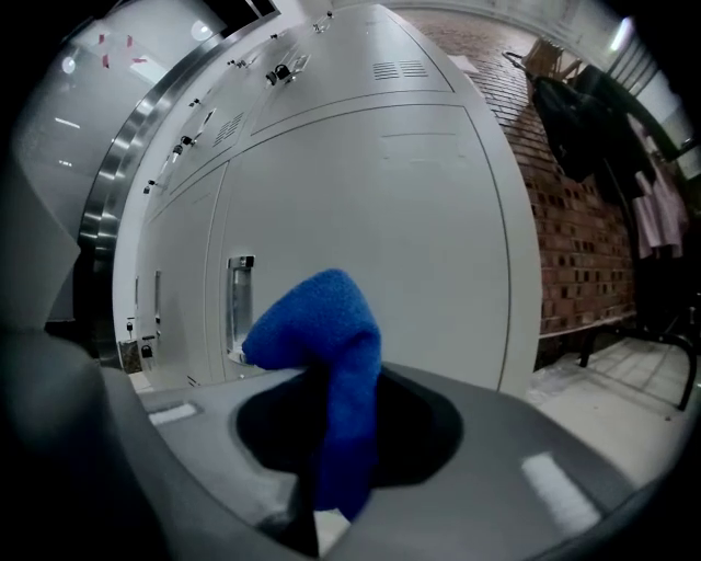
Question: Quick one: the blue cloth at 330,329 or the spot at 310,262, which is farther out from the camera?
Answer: The spot at 310,262.

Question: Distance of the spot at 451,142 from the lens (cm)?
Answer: 10.1 cm.

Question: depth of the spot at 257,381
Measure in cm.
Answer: 6.4 cm.

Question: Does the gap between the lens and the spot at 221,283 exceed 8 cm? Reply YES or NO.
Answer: YES.

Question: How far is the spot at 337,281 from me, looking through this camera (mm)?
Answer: 97 mm.

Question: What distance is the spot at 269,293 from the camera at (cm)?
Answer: 13.3 cm.

